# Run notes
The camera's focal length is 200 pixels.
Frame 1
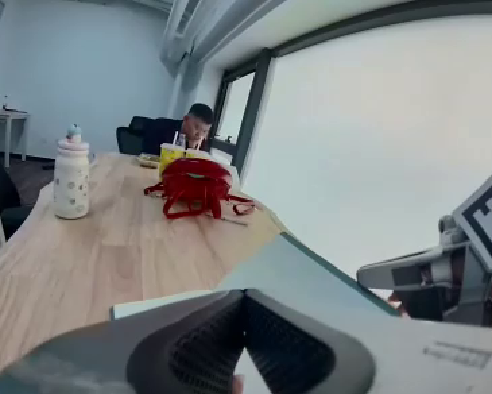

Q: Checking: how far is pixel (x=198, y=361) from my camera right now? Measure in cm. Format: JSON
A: {"estimate_cm": 6.6}
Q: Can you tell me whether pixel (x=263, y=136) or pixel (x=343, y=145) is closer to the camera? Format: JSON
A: {"estimate": "pixel (x=343, y=145)"}
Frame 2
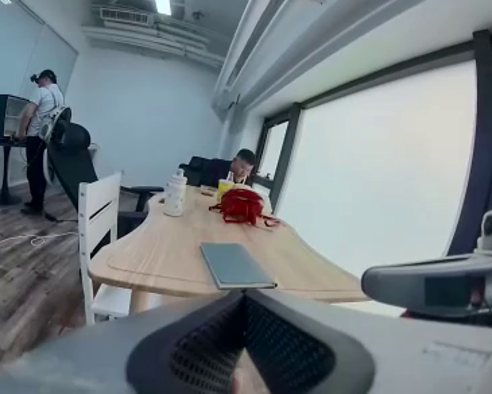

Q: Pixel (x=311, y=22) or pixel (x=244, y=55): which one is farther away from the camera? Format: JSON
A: {"estimate": "pixel (x=244, y=55)"}
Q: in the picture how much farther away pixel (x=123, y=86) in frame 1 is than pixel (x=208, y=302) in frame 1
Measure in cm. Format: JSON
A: {"estimate_cm": 244.1}
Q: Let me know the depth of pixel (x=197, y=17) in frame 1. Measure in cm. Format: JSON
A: {"estimate_cm": 141.2}
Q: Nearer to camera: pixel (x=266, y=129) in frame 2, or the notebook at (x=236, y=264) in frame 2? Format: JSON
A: {"estimate": "notebook at (x=236, y=264) in frame 2"}
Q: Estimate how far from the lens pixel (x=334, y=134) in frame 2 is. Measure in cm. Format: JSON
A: {"estimate_cm": 143.9}
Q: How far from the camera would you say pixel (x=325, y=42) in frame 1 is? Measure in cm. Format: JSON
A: {"estimate_cm": 101.8}
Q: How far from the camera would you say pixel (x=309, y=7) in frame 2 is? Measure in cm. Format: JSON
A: {"estimate_cm": 85.8}
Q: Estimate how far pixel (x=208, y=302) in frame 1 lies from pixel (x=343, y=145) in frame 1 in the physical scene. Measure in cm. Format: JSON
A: {"estimate_cm": 102.2}
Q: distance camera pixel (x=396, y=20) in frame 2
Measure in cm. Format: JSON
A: {"estimate_cm": 56.6}
